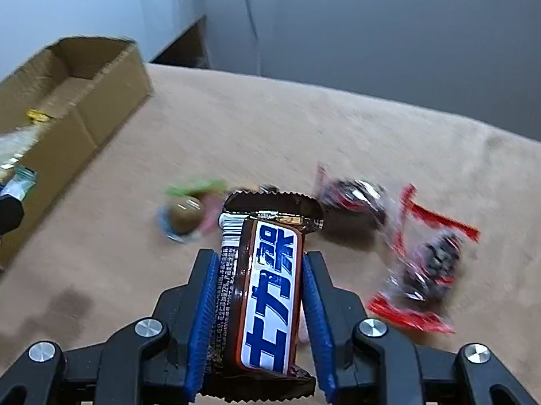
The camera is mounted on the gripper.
Vertical direction only, in the image: which way is the brown ball from the cardboard box located at <69, 89>, up or down?
down
The cardboard box located at <69, 89> stays put while the brown ball is moved to it. Is that move closer to the camera or farther from the camera?
farther
Pick the cardboard box located at <69, 89> as your reference: is the brown ball to the left or to the right in the frame?
right
